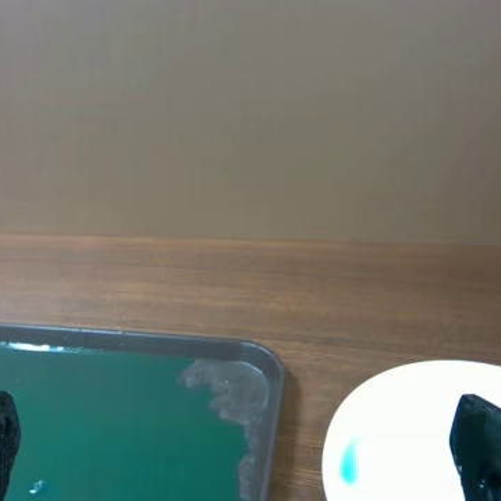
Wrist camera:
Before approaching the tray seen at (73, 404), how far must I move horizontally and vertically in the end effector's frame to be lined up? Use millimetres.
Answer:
Aligning the claw with the tray seen at (73, 404) in the gripper frame takes 133 millimetres left and 194 millimetres down.
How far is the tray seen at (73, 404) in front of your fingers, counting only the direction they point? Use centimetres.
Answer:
About 20.6 centimetres.
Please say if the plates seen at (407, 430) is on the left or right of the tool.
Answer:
Easy: right.
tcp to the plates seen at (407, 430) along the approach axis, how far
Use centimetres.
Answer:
Estimated 15.8 centimetres.
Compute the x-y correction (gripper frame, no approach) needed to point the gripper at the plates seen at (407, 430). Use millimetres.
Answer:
The gripper should go 117 millimetres right and 170 millimetres down.
